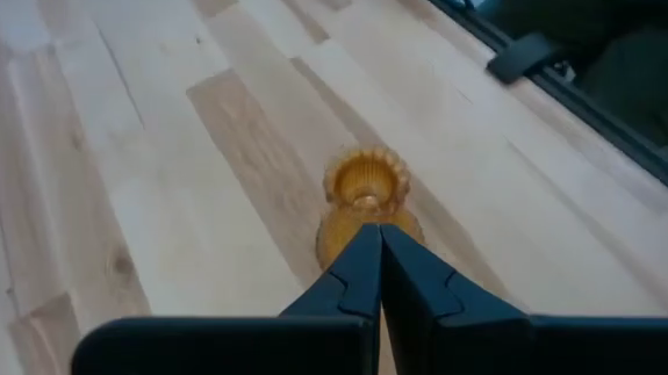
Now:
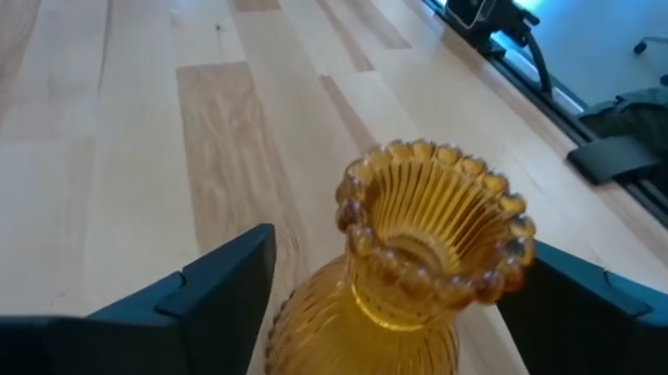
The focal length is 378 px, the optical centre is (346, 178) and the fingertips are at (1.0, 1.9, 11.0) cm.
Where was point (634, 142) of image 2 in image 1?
[540, 36]
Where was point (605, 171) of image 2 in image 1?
[515, 70]
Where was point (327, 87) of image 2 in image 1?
[297, 67]
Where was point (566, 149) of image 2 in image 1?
[486, 59]
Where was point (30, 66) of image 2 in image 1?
[91, 128]
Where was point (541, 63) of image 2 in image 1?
out of view
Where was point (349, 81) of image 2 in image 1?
[312, 56]
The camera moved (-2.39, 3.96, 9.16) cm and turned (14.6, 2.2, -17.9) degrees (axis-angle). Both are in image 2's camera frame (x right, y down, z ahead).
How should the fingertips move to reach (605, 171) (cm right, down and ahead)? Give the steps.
In image 1: (515, 70)
Lens distortion: small
With the camera's turn undone = (515, 70) rotated by (-14.6, -2.2, 17.9) degrees = (504, 221)
Parallax in x = 504 - 605 = -101 px
Pixels from centre = 504 - 346 = 158 px
Depth = (focal length * move right - pixels from centre * move ahead) / parallax = (378 * (-2.39) - 158 * 9.16) / (-101) = (-903.42 - 1447.28) / (-101) = -2350.7 / (-101) = 23.3 cm
Right of the camera ~ 16.2 cm
Down from the camera ~ -0.5 cm
Offset = (right, down, depth) - fingertips = (16.2, -0.5, 23.3) - (1.0, 1.9, 11.0) = (15.2, -2.4, 12.3) cm
Between the fingers? no
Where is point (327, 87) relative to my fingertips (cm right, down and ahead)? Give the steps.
In image 1: (297, 67)
Lens distortion: small
With the camera's turn undone = (297, 67) rotated by (-14.6, -2.2, 17.9) degrees = (305, 153)
Parallax in y = 153 - 87 = 66 px
Pixels from centre = 153 - 178 = -25 px
Depth = (focal length * move down - pixels from centre * move ahead) / parallax = (378 * 3.96 - (-25) * 9.16) / 66 = (1496.88 - (-229)) / 66 = 1725.88 / 66 = 26.1 cm
Right of the camera = (x - centre x) * depth / focal length = (327 - 346) * 26.1 / 378 = -1.3 cm
Down from the camera = (y - centre y) * depth / focal length = (87 - 178) * 26.1 / 378 = -6.3 cm
Offset = (right, down, depth) - fingertips = (-1.3, -6.3, 26.1) - (1.0, 1.9, 11.0) = (-2.3, -8.2, 15.1) cm
Between the fingers? no
